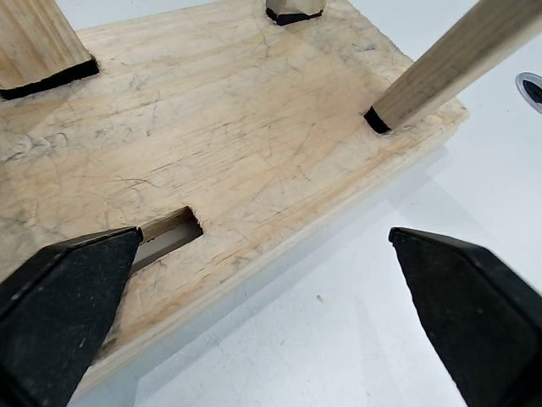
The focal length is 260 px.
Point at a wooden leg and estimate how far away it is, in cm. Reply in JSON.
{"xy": [495, 27], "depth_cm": 9.0}
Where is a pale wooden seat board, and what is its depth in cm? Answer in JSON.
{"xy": [221, 112], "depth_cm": 12.3}
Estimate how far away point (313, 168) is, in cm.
11.7
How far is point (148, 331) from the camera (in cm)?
8.7
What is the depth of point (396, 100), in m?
0.13
